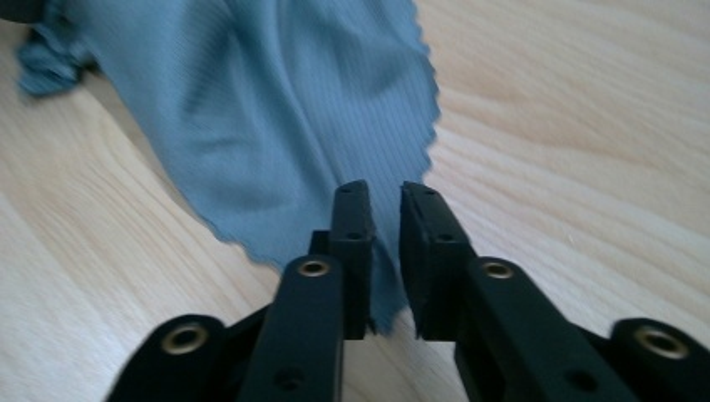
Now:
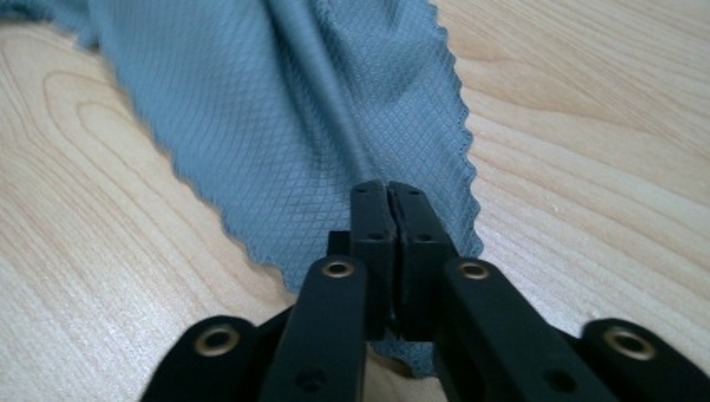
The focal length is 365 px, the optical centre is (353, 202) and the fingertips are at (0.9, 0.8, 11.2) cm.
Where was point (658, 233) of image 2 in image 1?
[668, 264]
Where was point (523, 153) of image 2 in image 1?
[539, 186]
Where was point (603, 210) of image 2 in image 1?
[615, 241]
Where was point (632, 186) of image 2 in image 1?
[642, 219]
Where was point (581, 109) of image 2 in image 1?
[593, 146]
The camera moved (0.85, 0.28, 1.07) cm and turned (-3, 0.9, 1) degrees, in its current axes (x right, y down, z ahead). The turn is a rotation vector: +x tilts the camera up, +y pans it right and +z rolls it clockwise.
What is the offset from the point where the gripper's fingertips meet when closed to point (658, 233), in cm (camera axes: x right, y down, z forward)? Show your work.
In image 1: (668, 264)
Lens distortion: small
Corrected for the turn = (668, 264) rotated by (3, -0.9, -1) degrees = (657, 238)
Shift in y = 238 - 233 = 5 px, too small to triangulate
Depth: about 11.9 cm
Right of the camera: about 10.1 cm
Down from the camera: about 1.0 cm
Offset = (right, down, depth) - fingertips = (10.1, 1.0, 11.9) - (0.9, 0.8, 11.2) = (9.2, 0.2, 0.7) cm
Between the fingers? no
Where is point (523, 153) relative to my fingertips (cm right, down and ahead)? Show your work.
In image 1: (539, 186)
Lens distortion: small
Corrected for the turn = (539, 186) rotated by (3, -0.9, -1) degrees = (532, 164)
Shift in y = 164 - 153 = 11 px
Pixels from centre = 164 - 202 = -38 px
Depth = (focal length * move down - pixels from centre * move ahead) / shift = (365 * 0.28 - (-38) * 1.07) / 11 = (102.2 - (-40.66)) / 11 = 142.86 / 11 = 13.0 cm
Right of the camera = (x - centre x) * depth / focal length = (523 - 353) * 13.0 / 365 = 6.1 cm
Down from the camera = (y - centre y) * depth / focal length = (153 - 202) * 13.0 / 365 = -1.7 cm
Offset = (right, down, depth) - fingertips = (6.1, -1.7, 13.0) - (0.9, 0.8, 11.2) = (5.2, -2.5, 1.8) cm
Between the fingers? no
